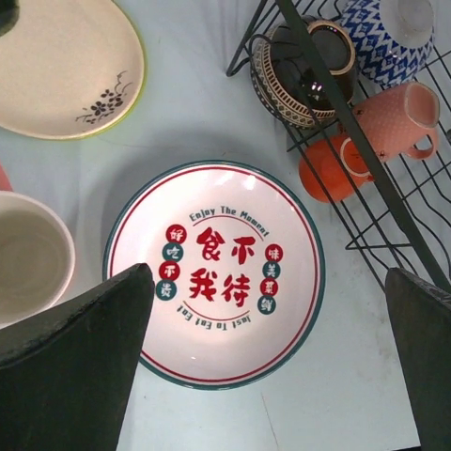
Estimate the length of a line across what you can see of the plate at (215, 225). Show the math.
Real size ≈ 19.8 cm
Opposite edges: (172, 169), (264, 374)
Apparent size = √((264 − 172)² + (374 − 169)²) = 225 px
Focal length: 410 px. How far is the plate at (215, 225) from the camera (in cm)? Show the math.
Depth = focal length × real size ÷ apparent size = 410 × 19.8 ÷ 225 = 36.1 cm
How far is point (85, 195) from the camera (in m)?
0.35
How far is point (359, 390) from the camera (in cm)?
43.1
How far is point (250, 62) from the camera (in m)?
0.40
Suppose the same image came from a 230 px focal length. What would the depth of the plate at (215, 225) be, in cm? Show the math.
Depth = focal length × real size ÷ apparent size = 230 × 19.8 ÷ 225 = 20.2 cm
